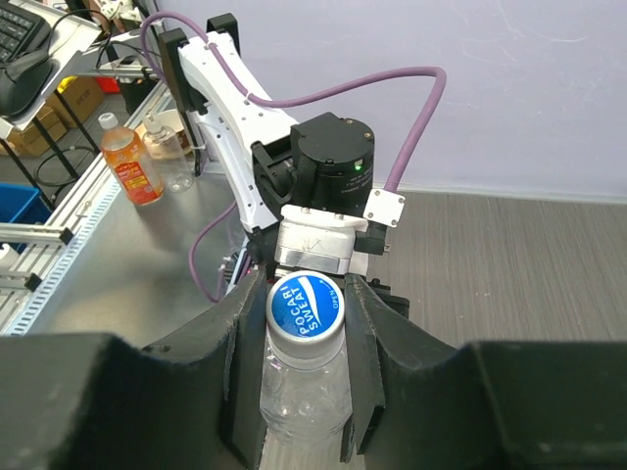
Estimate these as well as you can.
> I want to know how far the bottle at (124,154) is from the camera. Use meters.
0.752
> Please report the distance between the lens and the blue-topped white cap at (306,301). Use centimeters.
13.7
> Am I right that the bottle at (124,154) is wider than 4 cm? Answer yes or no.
Yes
